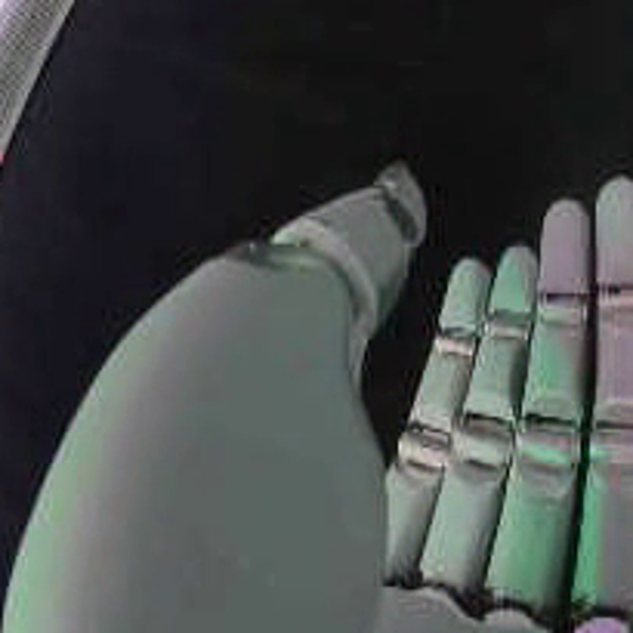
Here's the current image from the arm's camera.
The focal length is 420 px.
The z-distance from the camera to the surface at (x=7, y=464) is 0.632 m.
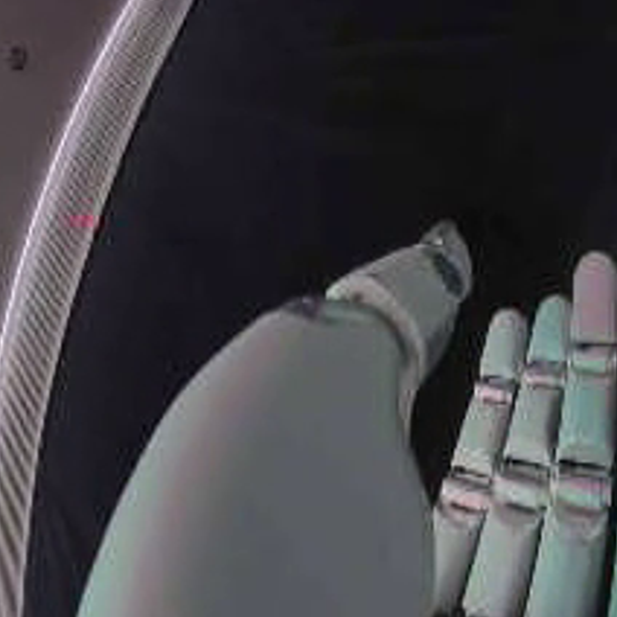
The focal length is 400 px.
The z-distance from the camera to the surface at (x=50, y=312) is 1.040 m.
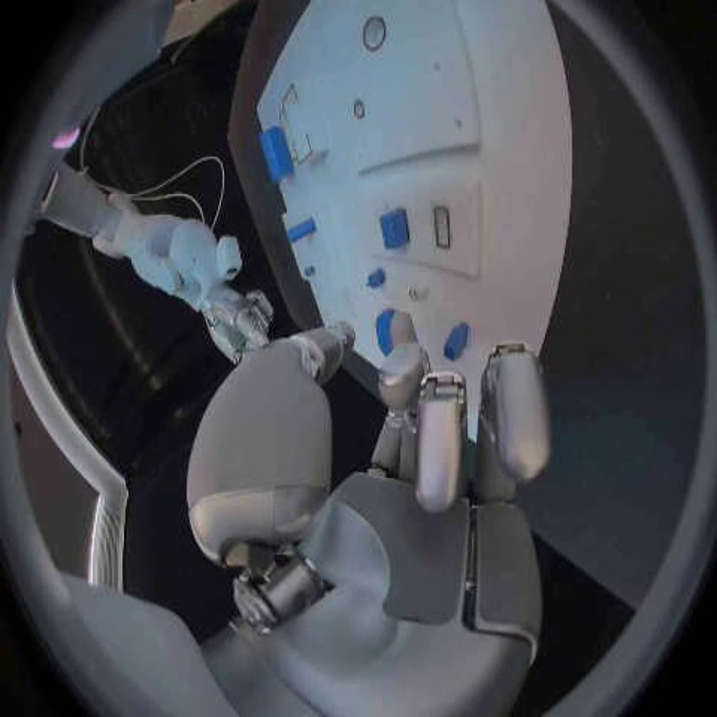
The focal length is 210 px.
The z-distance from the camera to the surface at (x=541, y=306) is 0.095 m.
